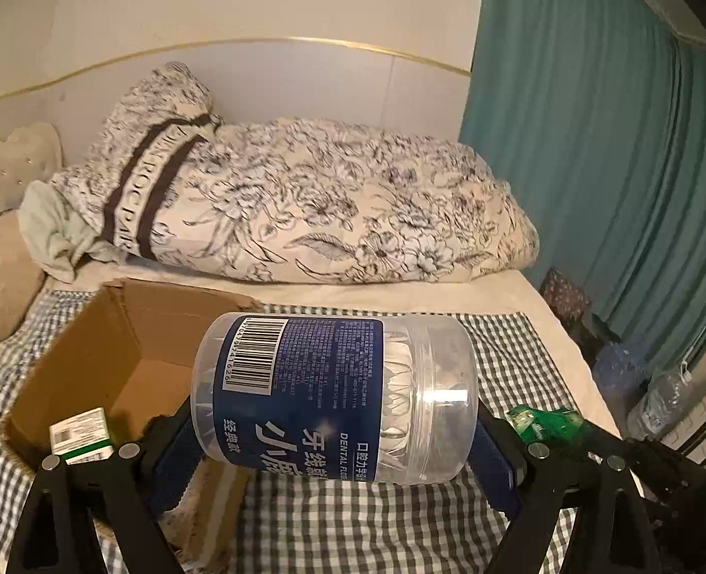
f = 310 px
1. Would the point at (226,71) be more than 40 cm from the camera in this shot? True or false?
True
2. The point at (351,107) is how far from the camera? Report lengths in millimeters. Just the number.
1099
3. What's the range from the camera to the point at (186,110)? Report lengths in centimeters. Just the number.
65.4
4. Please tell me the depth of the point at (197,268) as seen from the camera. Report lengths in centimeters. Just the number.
55.5
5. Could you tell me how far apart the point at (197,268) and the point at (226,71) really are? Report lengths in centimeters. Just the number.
94.4
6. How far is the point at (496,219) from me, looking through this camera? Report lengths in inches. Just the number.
29.3
